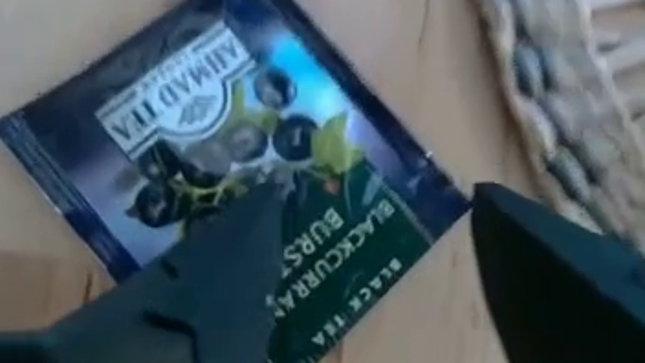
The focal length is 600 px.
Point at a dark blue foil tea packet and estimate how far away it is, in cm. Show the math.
Location: (228, 105)
Edge pixels: (115, 279), (352, 71)
Span in pixels = sqrt((352 - 115)^2 + (279 - 71)^2) = 315 px
Physical span: about 6.4 cm
Distance = focal length * physical span / span in pixels = 600 * 6.4 / 315 = 12.2 cm
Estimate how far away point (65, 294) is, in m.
0.110
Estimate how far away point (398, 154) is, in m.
0.129
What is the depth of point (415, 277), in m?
0.125
